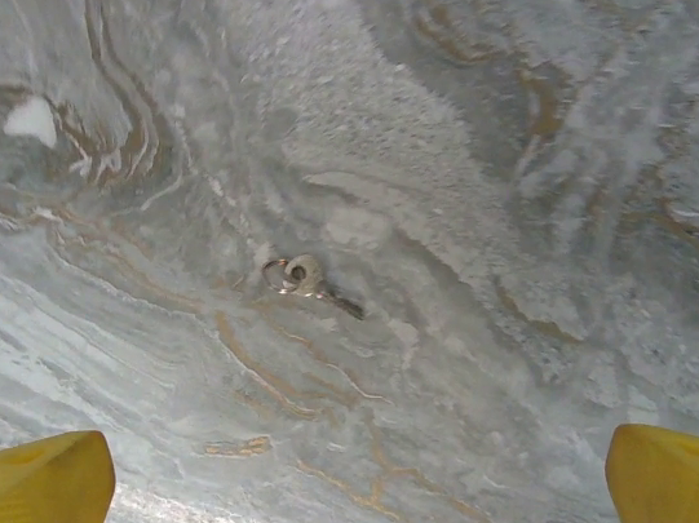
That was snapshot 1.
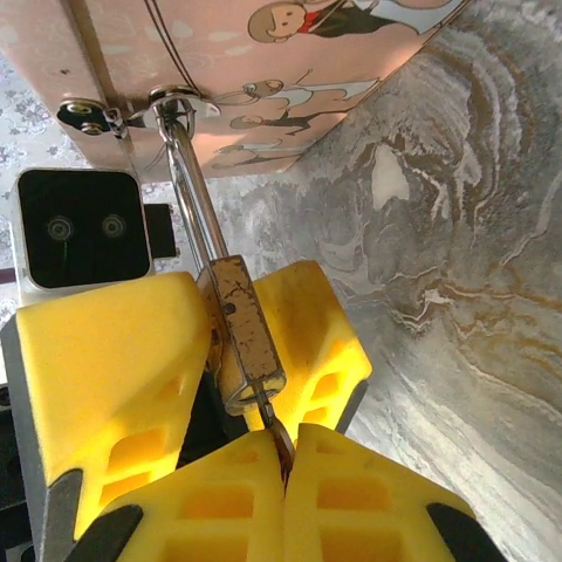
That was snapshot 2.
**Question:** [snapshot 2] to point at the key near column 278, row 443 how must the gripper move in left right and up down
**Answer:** left 1 mm, then up 9 mm

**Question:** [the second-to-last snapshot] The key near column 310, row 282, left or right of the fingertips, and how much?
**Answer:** left 17 mm

